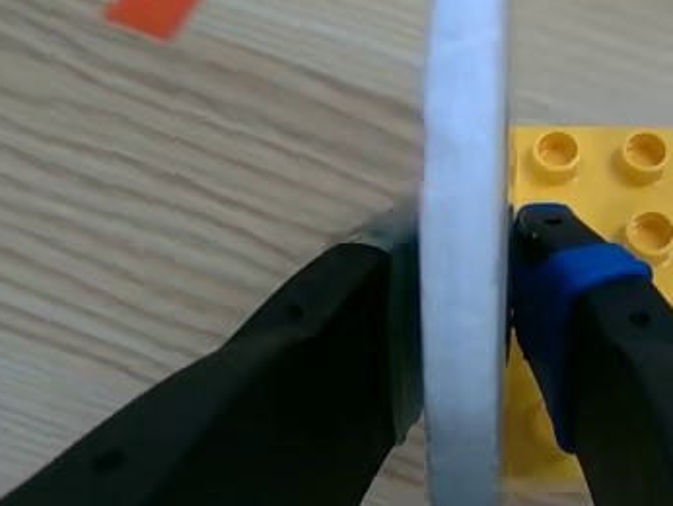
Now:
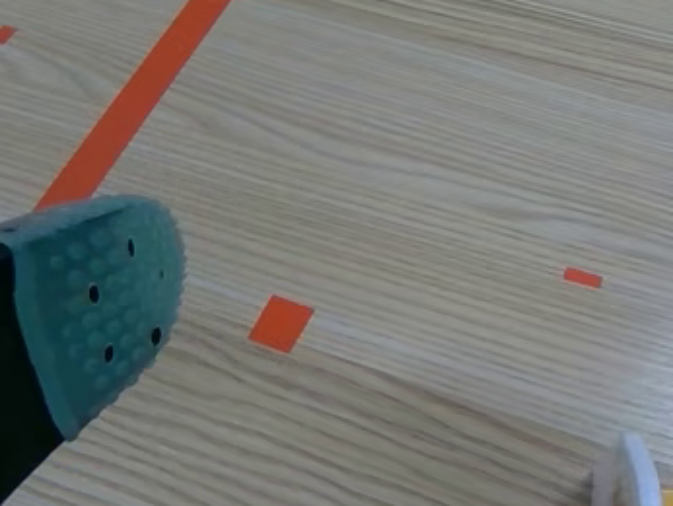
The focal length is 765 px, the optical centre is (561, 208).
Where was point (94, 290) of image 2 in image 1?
on the gripper
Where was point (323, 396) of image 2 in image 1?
[227, 104]
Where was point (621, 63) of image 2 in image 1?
out of view
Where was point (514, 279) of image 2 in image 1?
out of view
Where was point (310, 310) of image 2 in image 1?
out of view
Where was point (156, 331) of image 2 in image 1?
on the gripper
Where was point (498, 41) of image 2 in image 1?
out of view
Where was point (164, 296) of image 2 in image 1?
on the gripper
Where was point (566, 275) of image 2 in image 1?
out of view
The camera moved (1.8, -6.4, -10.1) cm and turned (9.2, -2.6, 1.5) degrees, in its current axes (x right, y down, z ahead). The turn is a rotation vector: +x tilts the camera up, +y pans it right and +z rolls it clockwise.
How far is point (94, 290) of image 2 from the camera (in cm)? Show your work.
In image 1: it moves with the camera, so can't triangulate
Depth ≈ 9.4 cm
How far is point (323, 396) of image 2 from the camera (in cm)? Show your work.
In image 1: (227, 104)
Lens distortion: small
Corrected for the turn = (227, 104) rotated by (-9.2, 2.6, -1.5) degrees = (269, 236)
Parallax in y = 236 - 396 = -160 px
Pixels from centre = 236 - 208 = 28 px
Depth = (focal length · move down - pixels from centre · move ahead) / parallax = (765 · (-6.4) - 28 · (-10.1)) / (-160) = (-4896 - (-282.8)) / (-160) = -4613.2 / (-160) = 28.8 cm
